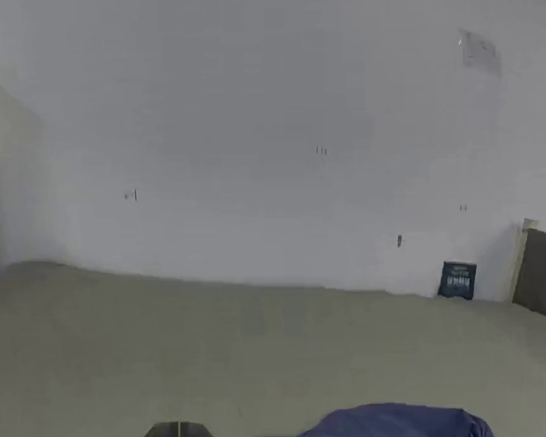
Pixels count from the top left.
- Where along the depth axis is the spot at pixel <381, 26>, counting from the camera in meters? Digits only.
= 1.190
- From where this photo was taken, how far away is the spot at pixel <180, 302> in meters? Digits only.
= 0.925
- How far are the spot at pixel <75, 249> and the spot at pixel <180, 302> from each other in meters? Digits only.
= 0.534
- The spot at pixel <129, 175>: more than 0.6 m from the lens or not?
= yes
